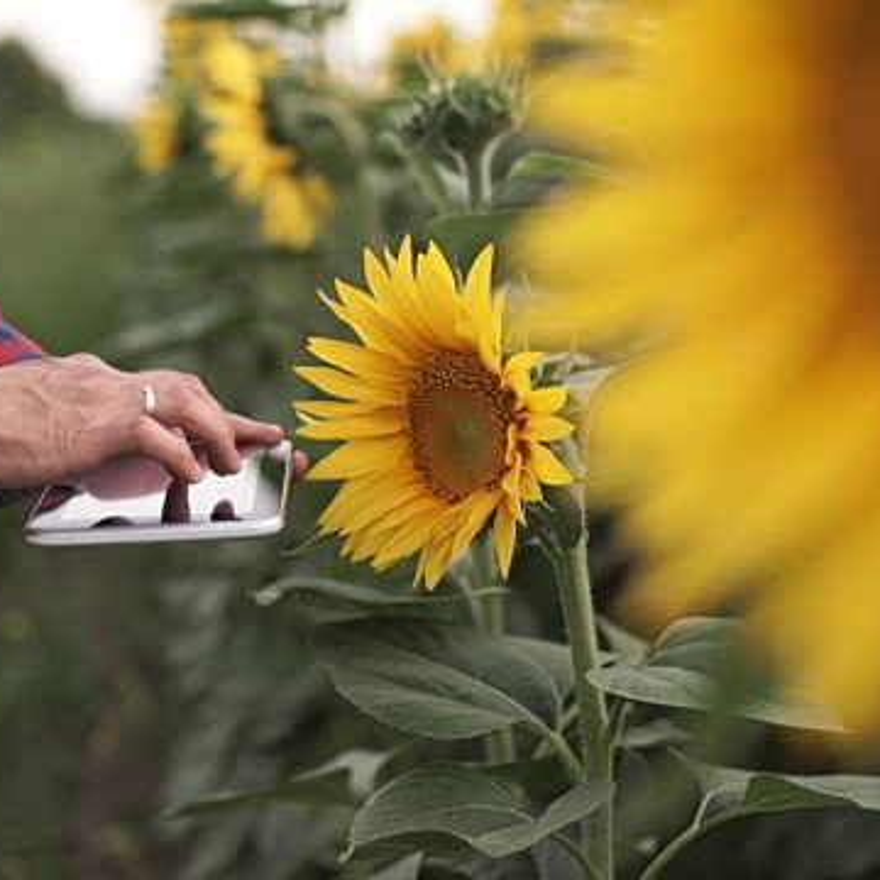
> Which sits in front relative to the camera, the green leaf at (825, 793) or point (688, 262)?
point (688, 262)
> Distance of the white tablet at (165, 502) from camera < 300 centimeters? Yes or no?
Yes.
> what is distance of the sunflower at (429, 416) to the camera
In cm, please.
146.1
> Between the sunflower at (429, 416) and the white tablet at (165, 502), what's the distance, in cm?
16.8
